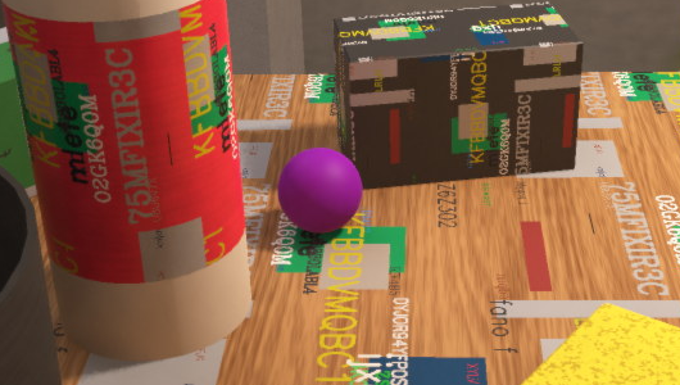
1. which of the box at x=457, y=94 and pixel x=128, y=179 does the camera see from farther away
the box at x=457, y=94
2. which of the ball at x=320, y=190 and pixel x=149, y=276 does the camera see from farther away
the ball at x=320, y=190
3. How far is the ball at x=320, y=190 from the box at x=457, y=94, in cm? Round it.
10 cm
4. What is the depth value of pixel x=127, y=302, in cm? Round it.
51 cm
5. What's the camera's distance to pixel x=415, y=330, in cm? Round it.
54 cm
